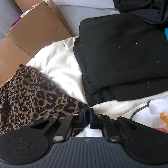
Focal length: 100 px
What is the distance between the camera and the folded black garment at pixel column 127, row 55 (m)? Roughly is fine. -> About 0.16 meters
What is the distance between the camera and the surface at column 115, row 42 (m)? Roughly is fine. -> About 0.19 meters
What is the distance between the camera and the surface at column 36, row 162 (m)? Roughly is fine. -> About 0.03 meters
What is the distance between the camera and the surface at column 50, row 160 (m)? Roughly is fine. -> About 0.04 meters
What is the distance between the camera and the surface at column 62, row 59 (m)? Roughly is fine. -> About 0.27 meters
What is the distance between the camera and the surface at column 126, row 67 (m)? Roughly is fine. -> About 0.15 meters
